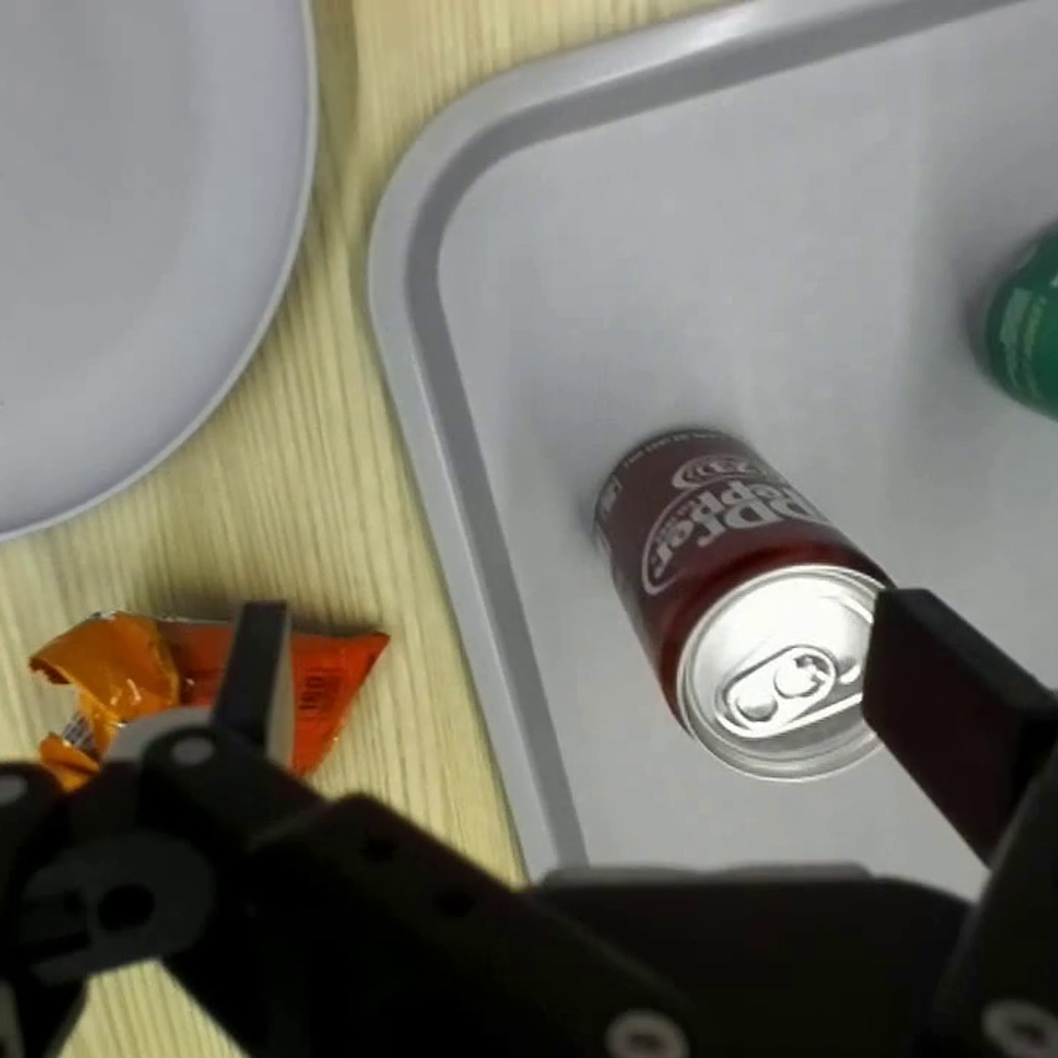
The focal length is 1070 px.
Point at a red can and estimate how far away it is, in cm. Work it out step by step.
Position in the image: (751, 585)
Edge pixels: (646, 649), (861, 552)
Size in pixels = sqrt((861 - 646)**2 + (649 - 552)**2) = 236 px
Physical size ~ 5.2 cm
Distance = focal length * physical size / size in pixels = 1070 * 5.2 / 236 = 23.6 cm
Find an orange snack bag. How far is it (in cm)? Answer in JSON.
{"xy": [137, 663], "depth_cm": 30.4}
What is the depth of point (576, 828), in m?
0.373
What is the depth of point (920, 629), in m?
0.143
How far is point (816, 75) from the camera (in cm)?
29.1
